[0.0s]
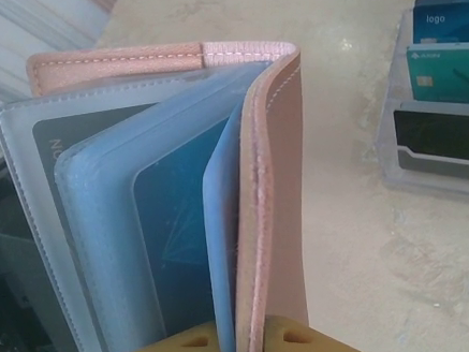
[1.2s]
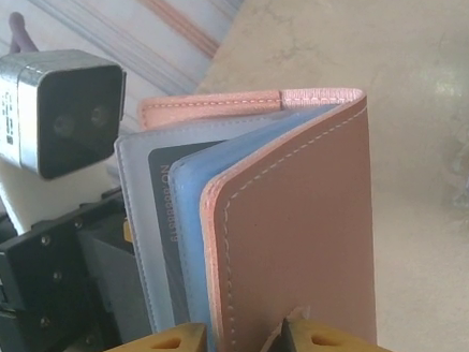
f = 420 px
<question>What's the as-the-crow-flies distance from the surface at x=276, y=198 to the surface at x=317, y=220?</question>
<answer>0.021 m</answer>
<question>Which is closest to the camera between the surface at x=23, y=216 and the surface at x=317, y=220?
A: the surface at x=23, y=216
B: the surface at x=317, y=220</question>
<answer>B: the surface at x=317, y=220</answer>
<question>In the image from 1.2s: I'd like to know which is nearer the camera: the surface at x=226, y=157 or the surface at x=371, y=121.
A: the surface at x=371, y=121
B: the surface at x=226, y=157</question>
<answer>B: the surface at x=226, y=157</answer>
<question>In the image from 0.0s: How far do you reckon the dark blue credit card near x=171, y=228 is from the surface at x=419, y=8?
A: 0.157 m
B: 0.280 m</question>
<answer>B: 0.280 m</answer>
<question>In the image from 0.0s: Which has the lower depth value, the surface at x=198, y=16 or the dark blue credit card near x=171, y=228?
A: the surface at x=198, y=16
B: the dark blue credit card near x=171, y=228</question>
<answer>B: the dark blue credit card near x=171, y=228</answer>
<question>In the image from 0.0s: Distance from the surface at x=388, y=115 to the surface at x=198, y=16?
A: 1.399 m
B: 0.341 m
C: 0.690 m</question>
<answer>B: 0.341 m</answer>
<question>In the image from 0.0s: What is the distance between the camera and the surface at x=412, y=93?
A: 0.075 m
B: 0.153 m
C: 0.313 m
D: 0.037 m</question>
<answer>C: 0.313 m</answer>
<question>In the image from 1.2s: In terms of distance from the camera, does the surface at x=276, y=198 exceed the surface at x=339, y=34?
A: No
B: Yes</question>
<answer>A: No</answer>
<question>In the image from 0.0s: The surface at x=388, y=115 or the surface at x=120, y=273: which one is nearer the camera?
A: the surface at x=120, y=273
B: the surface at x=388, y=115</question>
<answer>A: the surface at x=120, y=273</answer>
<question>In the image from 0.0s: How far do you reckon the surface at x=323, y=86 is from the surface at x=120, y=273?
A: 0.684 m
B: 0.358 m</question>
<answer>B: 0.358 m</answer>
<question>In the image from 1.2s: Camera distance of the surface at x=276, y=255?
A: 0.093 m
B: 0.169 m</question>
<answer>A: 0.093 m</answer>
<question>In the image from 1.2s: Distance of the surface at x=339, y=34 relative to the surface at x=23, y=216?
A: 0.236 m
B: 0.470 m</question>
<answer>B: 0.470 m</answer>
